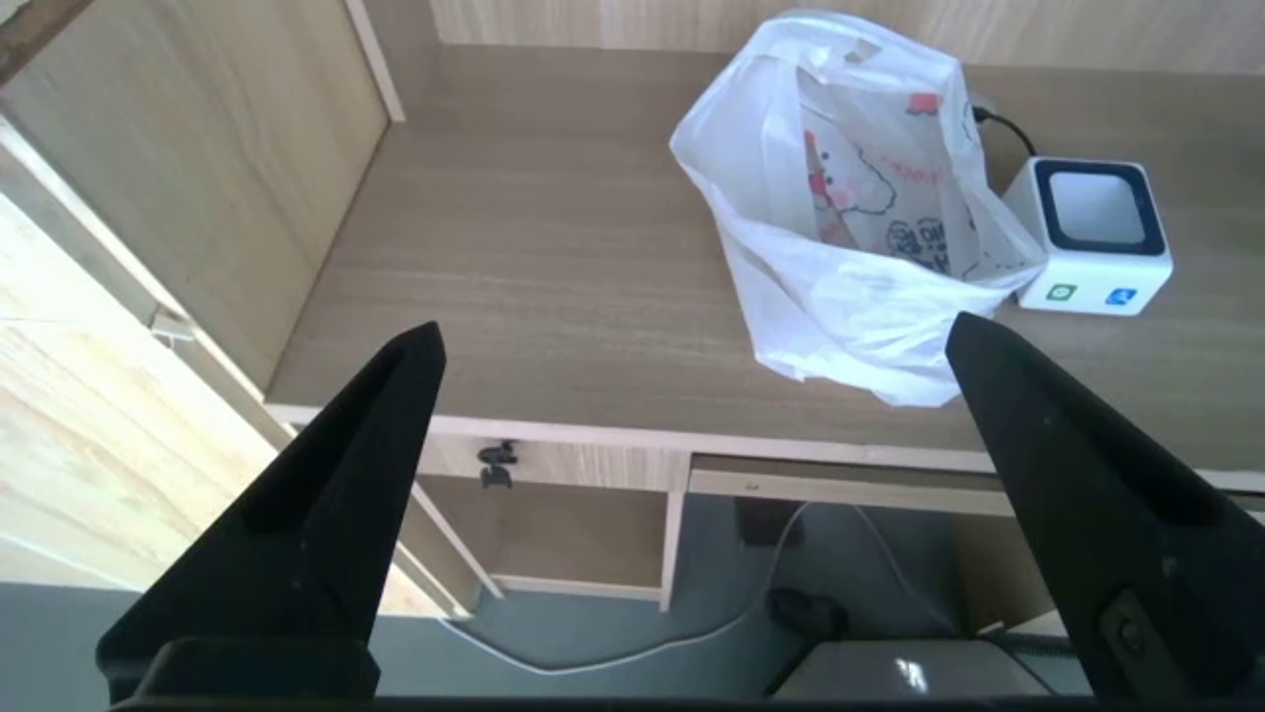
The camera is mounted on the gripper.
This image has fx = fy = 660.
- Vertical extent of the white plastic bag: 112 mm
